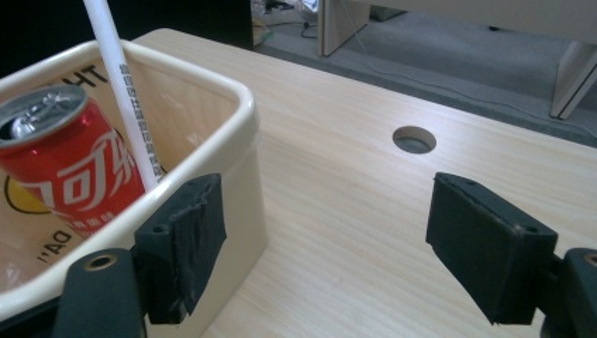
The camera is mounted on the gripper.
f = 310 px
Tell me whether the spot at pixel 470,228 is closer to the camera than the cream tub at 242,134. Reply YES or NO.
YES
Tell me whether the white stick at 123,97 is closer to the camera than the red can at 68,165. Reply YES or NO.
NO
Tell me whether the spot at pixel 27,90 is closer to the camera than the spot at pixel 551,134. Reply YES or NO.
YES
